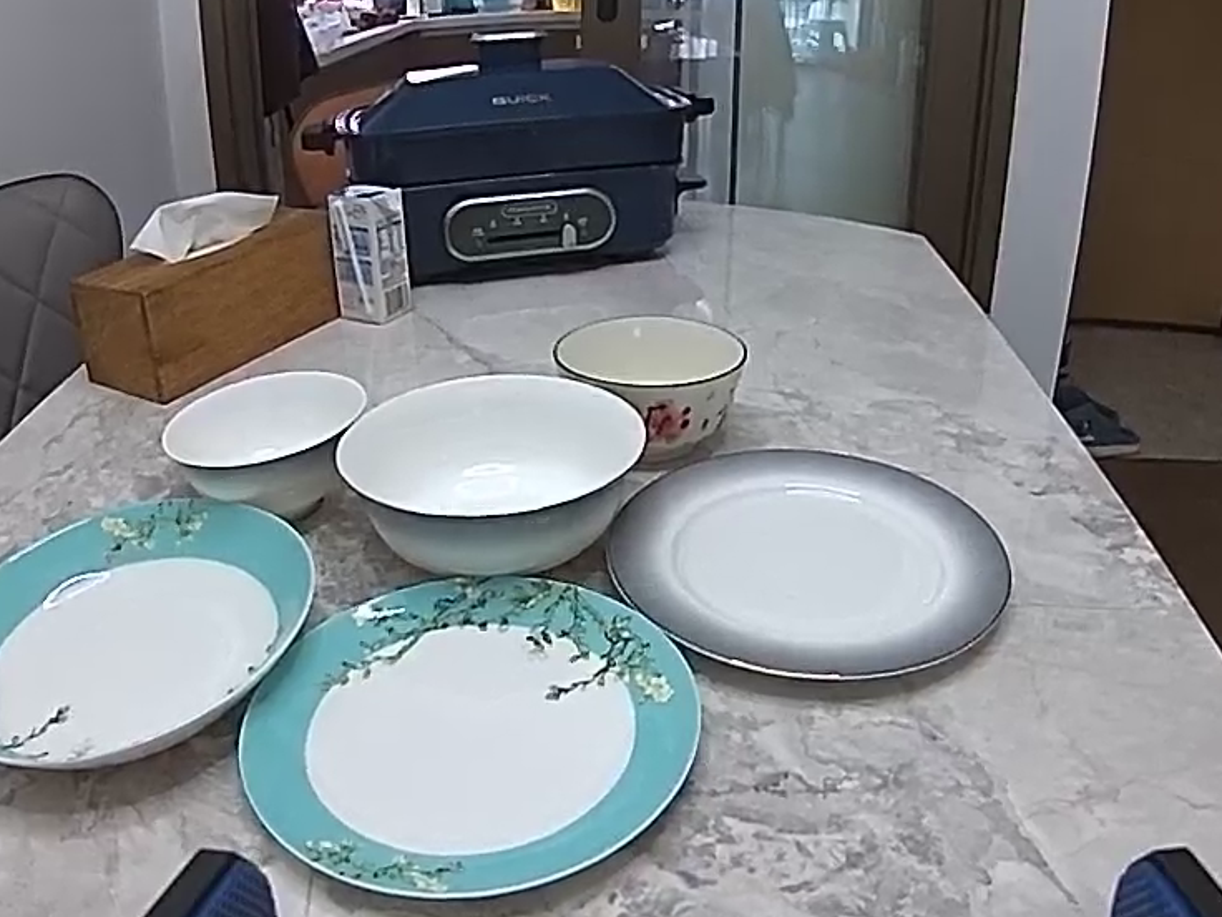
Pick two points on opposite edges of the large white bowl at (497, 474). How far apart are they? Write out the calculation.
Physical size ≈ 14.8 cm
Edge pixels: (347, 485), (635, 464)
Size in pixels = √((635 − 347)² + (485 − 464)²) = 289 px
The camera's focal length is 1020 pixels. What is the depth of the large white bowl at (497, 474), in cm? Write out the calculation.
Depth = focal length × physical size / size in pixels = 1020 × 14.8 / 289 = 52.2 cm
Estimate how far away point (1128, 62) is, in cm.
267.8
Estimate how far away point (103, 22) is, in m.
1.411
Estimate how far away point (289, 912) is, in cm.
33.3
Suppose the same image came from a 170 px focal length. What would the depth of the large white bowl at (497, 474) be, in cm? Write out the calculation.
Depth = focal length × physical size / size in pixels = 170 × 14.8 / 289 = 8.7 cm
